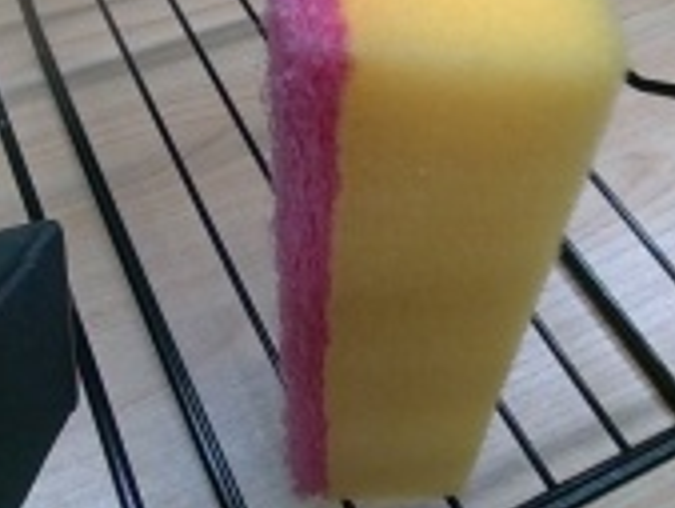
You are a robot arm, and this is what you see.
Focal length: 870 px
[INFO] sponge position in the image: <461, 82>
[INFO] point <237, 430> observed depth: 203 mm
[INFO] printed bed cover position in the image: can't see any printed bed cover
